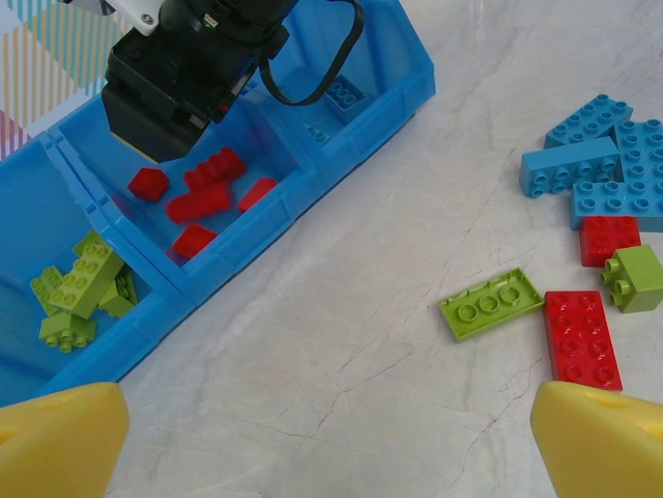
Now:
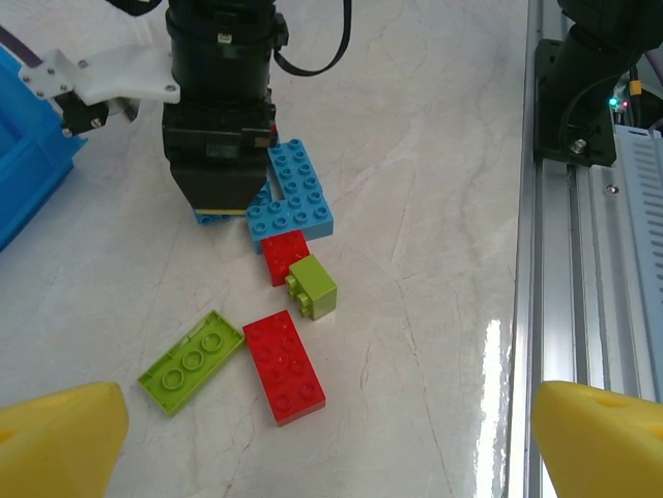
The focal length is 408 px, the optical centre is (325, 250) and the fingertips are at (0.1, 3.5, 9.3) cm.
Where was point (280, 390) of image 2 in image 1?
[573, 362]
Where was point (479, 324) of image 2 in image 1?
out of view
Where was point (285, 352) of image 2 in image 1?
[587, 329]
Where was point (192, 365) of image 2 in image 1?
[486, 308]
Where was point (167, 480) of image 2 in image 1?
[441, 390]
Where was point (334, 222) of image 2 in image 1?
out of view
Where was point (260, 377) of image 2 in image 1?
[551, 342]
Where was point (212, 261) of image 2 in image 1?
[523, 225]
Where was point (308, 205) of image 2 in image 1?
[652, 194]
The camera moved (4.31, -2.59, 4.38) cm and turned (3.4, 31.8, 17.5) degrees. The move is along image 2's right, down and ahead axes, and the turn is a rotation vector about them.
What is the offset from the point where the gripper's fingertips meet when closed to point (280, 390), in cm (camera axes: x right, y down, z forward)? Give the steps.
In image 1: (573, 362)
Lens distortion: small
Corrected for the turn = (573, 362) rotated by (-3.4, -31.8, -17.5) degrees = (347, 332)
Disparity in x = 347 - 280 = 67 px
Pixels from centre = 347 - 325 = 22 px
Depth = (focal length × move right - pixels from centre × move ahead) / disparity = (408 × 4.31 - 22 × 4.38) / 67 = (1758.48 - 96.36) / 67 = 1662.12 / 67 = 24.8 cm
Right of the camera = (x - centre x) × depth / focal length = (280 - 325) × 24.8 / 408 = -2.7 cm
Down from the camera = (y - centre y) × depth / focal length = (390 - 250) × 24.8 / 408 = 8.5 cm
From the fingertips = (right, down, depth) - fingertips = (-2.7, 8.5, 24.8) - (0.1, 3.5, 9.3) = (-2.8, 5.0, 15.5) cm
Between the fingers? no
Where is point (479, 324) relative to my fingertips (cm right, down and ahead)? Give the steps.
In image 1: out of view, so can't triangulate
Depth by eye ≈ 28.6 cm
Right of the camera = (x - centre x) × depth / focal length = (479 - 325) × 28.6 / 408 = 10.8 cm
Down from the camera = (y - centre y) × depth / focal length = (324 - 250) × 28.6 / 408 = 5.2 cm
From the fingertips = (right, down, depth) - fingertips = (10.8, 5.2, 28.6) - (0.1, 3.5, 9.3) = (10.7, 1.7, 19.3) cm
Between the fingers? no
